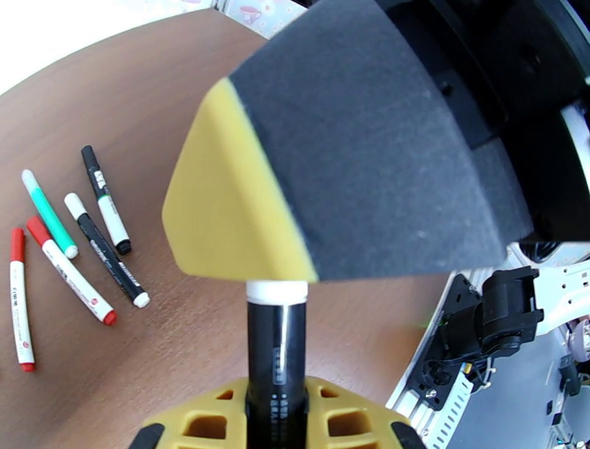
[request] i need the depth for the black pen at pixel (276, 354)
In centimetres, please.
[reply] 6.5 centimetres
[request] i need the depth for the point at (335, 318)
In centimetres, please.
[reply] 31.6 centimetres
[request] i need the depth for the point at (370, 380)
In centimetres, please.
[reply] 29.5 centimetres
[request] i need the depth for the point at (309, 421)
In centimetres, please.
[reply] 6.5 centimetres
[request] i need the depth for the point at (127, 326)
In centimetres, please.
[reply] 24.8 centimetres
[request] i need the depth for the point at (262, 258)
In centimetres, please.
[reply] 4.5 centimetres
